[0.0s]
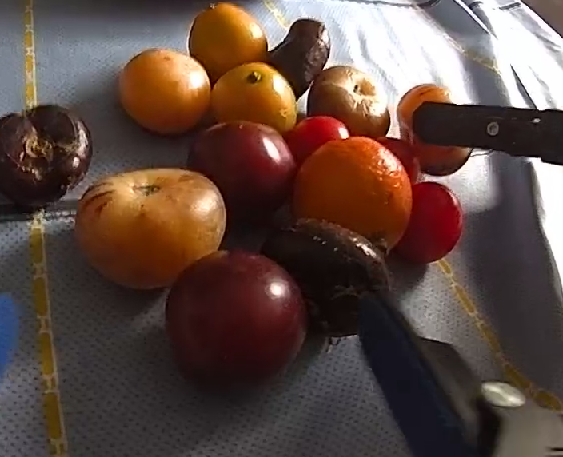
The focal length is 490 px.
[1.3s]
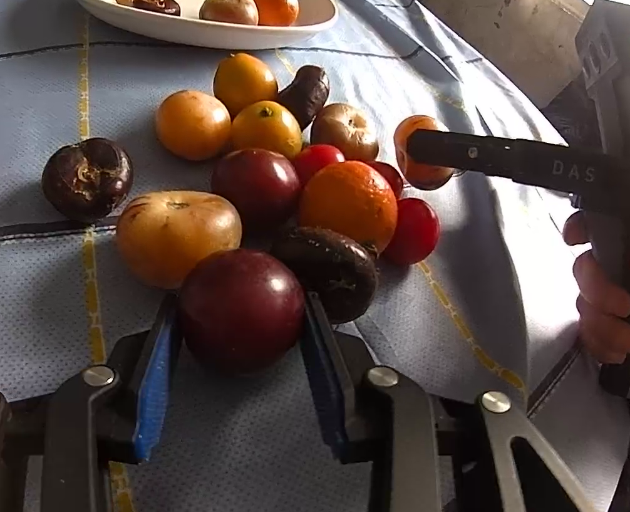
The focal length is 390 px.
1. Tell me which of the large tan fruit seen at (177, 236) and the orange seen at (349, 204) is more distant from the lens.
the orange
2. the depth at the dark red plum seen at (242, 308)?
10.5 cm
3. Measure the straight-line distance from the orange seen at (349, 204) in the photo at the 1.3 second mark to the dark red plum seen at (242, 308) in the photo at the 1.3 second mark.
6.9 cm
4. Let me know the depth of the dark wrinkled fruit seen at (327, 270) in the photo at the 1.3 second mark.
13.5 cm
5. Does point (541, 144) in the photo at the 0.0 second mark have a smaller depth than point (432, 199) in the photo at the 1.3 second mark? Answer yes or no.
yes
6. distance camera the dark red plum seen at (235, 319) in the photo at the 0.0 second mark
12.3 cm
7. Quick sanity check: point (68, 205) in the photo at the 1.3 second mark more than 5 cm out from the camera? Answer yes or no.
yes
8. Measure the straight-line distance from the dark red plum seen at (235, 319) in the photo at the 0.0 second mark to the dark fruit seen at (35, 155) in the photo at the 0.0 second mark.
9.1 cm
